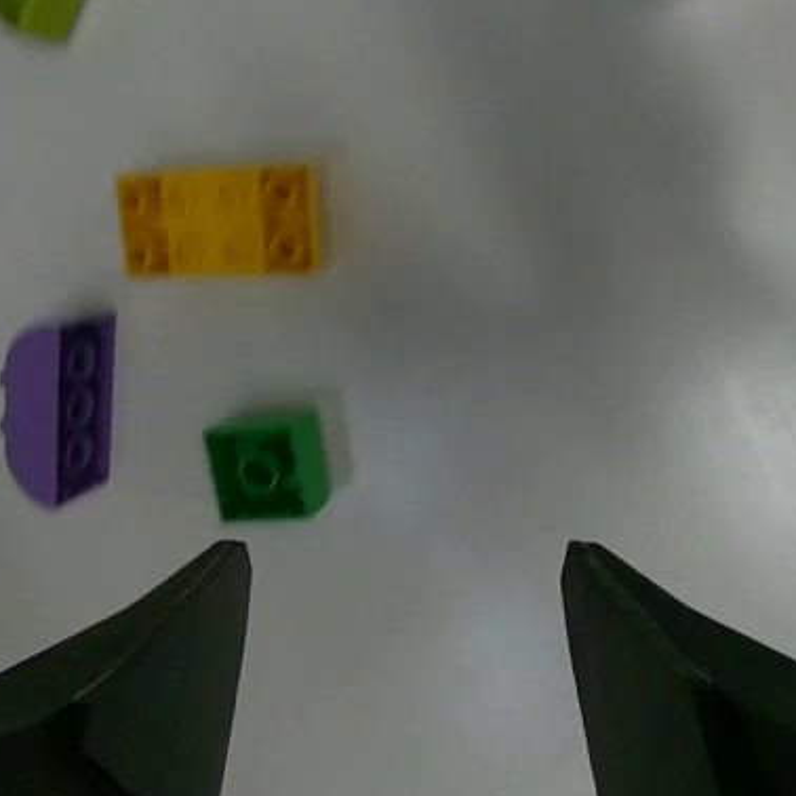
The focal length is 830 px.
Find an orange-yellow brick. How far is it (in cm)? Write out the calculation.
Location: (220, 222)
Edge pixels: (217, 169), (221, 274)
Size in pixels = √((221 - 217)² + (274 - 169)²) = 105 px
Real size ≈ 3.0 cm
Distance = focal length × real size / size in pixels = 830 × 3.0 / 105 = 23.7 cm
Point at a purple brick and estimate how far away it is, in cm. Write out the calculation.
Location: (60, 365)
Edge pixels: (58, 325), (58, 504)
Size in pixels = 504 - 325 = 179 px
Real size ≈ 5.9 cm
Distance = focal length × real size / size in pixels = 830 × 5.9 / 179 = 27.4 cm
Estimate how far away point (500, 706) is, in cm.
28.4
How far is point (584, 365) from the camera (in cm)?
24.7
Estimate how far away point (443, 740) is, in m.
0.293
